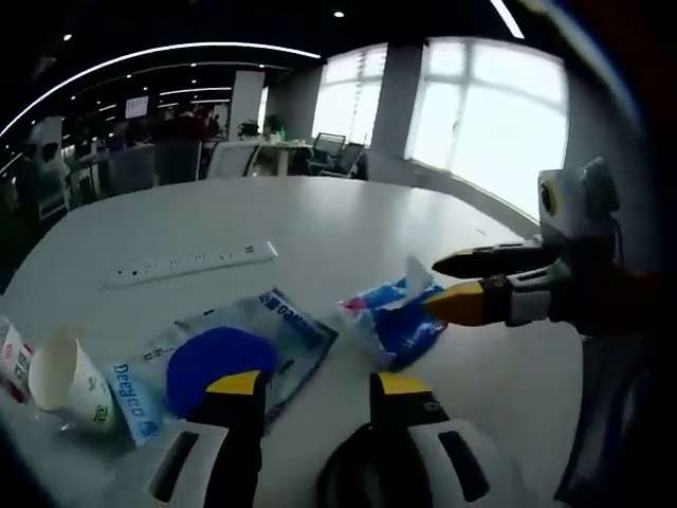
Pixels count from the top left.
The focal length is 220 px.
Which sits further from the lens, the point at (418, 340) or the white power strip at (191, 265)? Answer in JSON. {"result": "white power strip at (191, 265)"}
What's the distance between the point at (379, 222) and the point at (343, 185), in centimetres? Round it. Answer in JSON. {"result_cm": 27}
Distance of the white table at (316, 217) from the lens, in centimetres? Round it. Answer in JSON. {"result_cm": 46}
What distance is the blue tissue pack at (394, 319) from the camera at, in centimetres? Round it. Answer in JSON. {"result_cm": 23}
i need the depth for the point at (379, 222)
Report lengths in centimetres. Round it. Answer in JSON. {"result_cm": 48}
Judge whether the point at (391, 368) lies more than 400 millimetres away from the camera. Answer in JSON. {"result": false}
